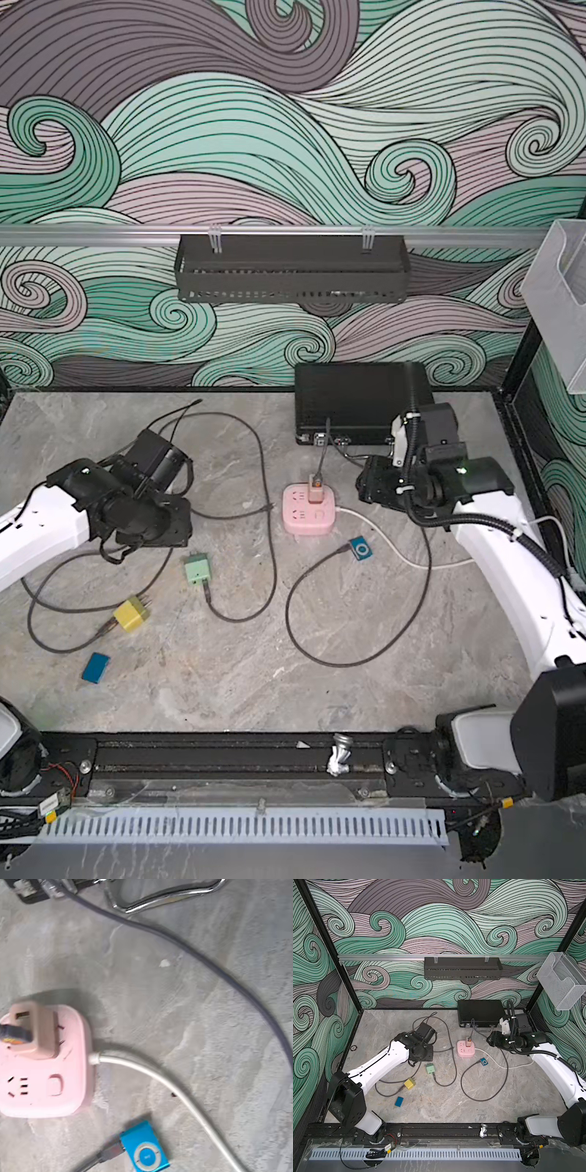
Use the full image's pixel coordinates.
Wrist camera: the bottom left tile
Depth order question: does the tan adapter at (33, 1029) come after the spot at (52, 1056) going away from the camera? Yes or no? no
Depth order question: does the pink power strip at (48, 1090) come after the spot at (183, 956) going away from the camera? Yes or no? no
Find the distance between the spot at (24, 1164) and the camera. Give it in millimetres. Roughly 284 mm from the viewpoint.
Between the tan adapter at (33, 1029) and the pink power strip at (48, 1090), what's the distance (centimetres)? The distance is about 6.2 cm.
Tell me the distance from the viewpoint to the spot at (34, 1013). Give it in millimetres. Roughly 233 mm from the viewpoint.
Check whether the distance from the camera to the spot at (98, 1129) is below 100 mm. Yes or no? no
